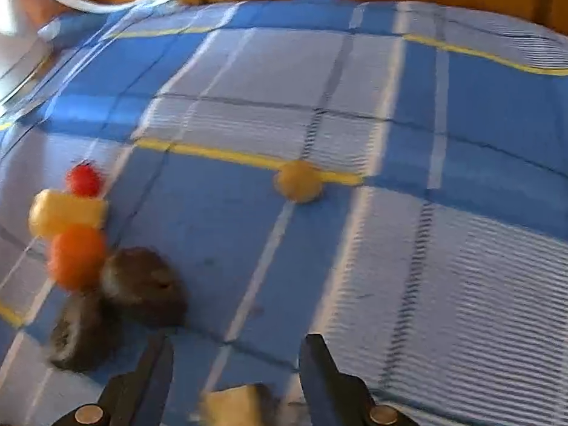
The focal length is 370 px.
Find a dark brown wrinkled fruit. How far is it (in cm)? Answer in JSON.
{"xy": [140, 284], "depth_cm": 16.9}
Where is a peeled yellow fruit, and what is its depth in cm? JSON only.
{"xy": [56, 210], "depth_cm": 20.8}
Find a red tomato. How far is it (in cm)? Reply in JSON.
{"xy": [83, 180], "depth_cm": 24.1}
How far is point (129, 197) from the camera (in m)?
0.24
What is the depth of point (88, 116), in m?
0.30
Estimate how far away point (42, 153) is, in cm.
29.7
